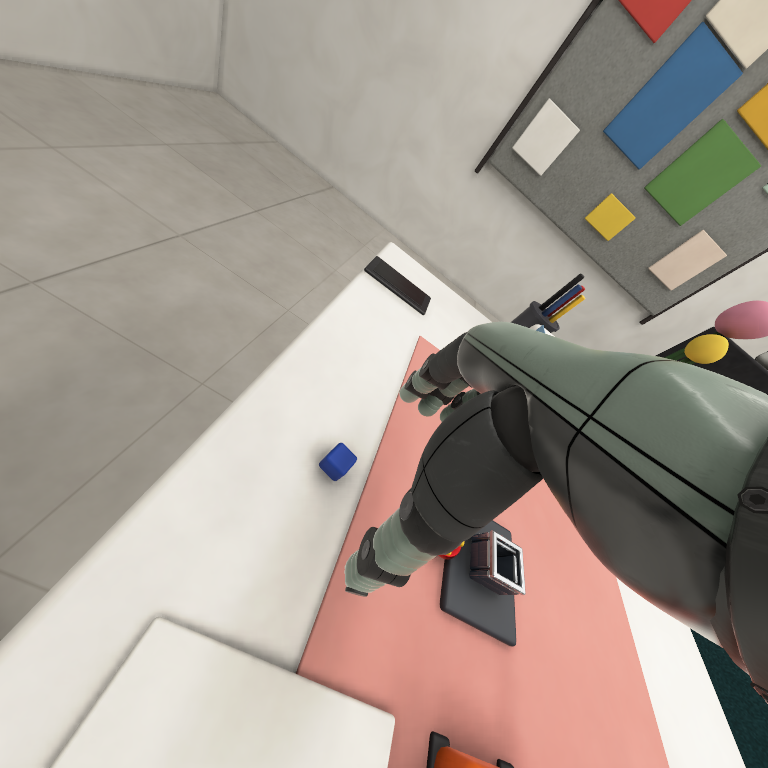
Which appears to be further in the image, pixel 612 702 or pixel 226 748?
pixel 612 702

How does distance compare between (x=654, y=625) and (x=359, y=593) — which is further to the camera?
(x=654, y=625)

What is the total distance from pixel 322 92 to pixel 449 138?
3.563ft

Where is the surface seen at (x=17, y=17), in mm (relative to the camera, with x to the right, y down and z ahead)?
(-1756, -1756, 1315)

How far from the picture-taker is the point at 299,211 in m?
2.036

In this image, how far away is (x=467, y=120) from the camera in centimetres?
207.0

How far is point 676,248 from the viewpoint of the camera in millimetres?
2118

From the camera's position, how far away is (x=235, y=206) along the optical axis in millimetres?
1674

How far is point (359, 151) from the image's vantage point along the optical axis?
7.802 ft

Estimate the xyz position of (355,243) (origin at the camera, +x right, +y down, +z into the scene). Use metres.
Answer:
(-0.231, -1.138, 2.223)

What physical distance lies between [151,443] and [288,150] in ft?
9.435

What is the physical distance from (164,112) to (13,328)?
195.2 centimetres

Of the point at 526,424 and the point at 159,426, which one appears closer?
the point at 526,424

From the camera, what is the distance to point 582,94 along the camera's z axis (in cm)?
177.8

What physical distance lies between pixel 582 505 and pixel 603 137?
9.446 feet

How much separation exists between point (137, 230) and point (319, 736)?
1.741 m

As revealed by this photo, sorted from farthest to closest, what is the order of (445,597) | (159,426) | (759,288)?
(759,288), (159,426), (445,597)

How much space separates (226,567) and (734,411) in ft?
0.881

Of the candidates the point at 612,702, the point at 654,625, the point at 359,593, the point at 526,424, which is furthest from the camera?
the point at 654,625

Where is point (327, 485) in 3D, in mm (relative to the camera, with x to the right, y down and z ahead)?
(-56, 101, 273)

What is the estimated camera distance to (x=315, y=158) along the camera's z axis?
250.3cm

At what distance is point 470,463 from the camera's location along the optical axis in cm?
8.9

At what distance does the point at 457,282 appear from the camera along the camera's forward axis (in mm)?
2858
